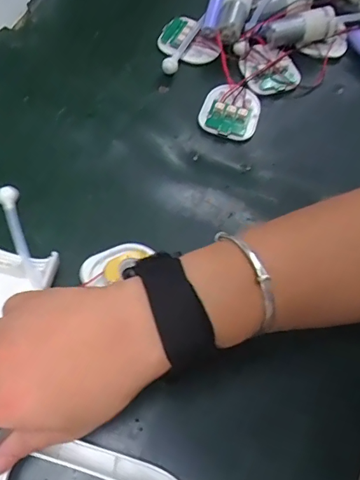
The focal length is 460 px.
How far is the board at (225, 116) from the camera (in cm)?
40.2
